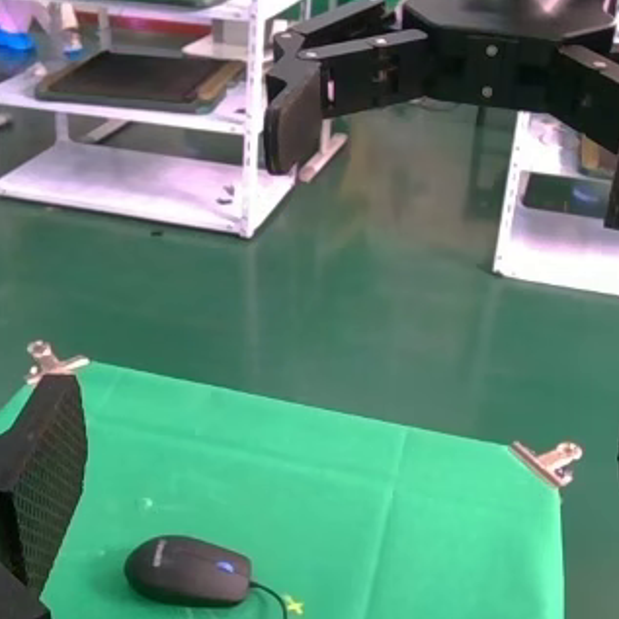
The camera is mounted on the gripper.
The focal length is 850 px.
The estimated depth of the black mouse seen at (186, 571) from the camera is 629 mm.
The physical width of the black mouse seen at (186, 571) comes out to 47 mm.
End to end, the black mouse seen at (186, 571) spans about 93 mm.
